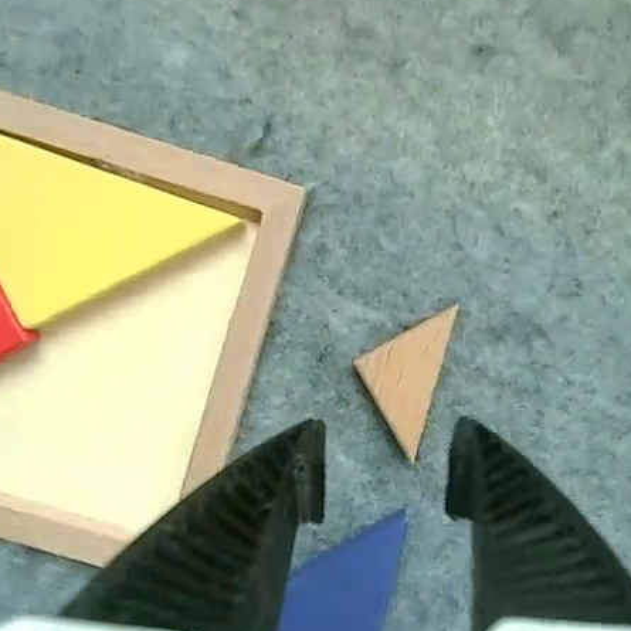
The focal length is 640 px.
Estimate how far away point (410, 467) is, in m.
0.19
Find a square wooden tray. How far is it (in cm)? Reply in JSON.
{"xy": [270, 255], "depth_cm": 17.8}
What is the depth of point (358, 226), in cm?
18.6
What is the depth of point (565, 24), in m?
0.19
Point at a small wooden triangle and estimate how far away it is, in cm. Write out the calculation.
Location: (409, 377)
Edge pixels: (355, 361), (437, 384)
Apparent span = sqrt((437 - 355)^2 + (384 - 361)^2) = 85 px
Real span ≈ 2.4 cm
Distance from the camera = focal length * real span / apparent span = 640 * 2.4 / 85 = 18.1 cm
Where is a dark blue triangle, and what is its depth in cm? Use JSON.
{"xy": [345, 590], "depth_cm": 18.2}
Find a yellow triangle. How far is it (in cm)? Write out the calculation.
Location: (56, 213)
Edge pixels: (20, 323), (77, 162)
Apparent span = sqrt((77 - 20)^2 + (323 - 162)^2) = 171 px
Real span ≈ 4.7 cm
Distance from the camera = focal length * real span / apparent span = 640 * 4.7 / 171 = 17.6 cm
